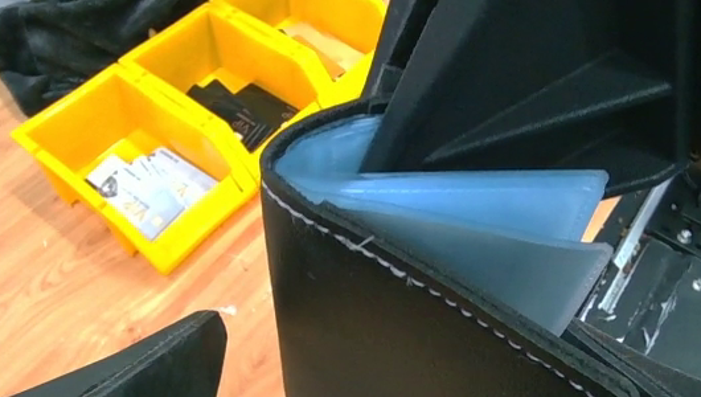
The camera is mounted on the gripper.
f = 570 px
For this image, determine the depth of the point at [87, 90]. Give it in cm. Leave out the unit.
55.1
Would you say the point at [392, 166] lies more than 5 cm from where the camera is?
Yep
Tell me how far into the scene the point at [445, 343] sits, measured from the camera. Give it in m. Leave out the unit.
0.091
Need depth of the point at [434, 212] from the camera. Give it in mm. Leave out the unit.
105
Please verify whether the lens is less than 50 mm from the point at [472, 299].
Nope
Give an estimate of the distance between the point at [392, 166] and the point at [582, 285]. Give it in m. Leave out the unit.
0.042
